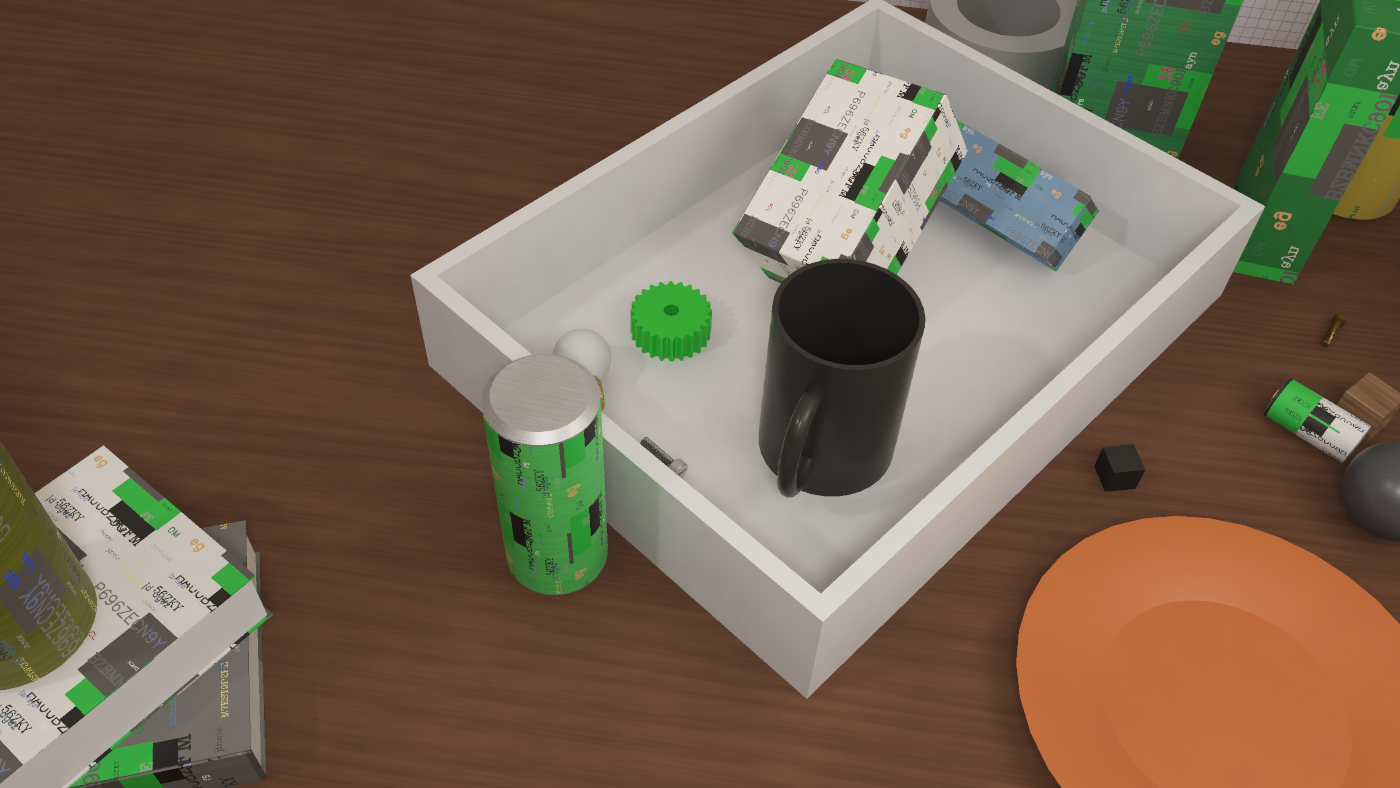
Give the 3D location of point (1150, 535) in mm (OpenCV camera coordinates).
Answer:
(239, 75, 662)

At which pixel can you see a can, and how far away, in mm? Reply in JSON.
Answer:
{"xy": [548, 471], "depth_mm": 558}

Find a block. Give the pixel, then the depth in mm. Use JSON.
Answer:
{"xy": [1119, 467], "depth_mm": 686}

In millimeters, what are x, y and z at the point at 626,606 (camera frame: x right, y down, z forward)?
(-38, 109, 641)

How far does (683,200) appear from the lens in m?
0.823

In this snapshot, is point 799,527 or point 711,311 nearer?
point 799,527

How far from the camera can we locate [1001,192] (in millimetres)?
792

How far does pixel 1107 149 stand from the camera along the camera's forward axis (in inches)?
31.09

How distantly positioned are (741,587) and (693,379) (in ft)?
0.575

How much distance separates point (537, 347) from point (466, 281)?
66 mm

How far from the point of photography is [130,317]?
759mm

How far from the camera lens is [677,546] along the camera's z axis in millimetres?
624

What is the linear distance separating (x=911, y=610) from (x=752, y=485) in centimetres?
11.0

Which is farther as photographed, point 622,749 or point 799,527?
point 799,527

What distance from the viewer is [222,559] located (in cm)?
57.5

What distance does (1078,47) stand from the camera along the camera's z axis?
32.33 inches

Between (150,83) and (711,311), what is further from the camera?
(150,83)

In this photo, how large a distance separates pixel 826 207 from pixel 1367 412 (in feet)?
1.082

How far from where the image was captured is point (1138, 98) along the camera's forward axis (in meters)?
0.839
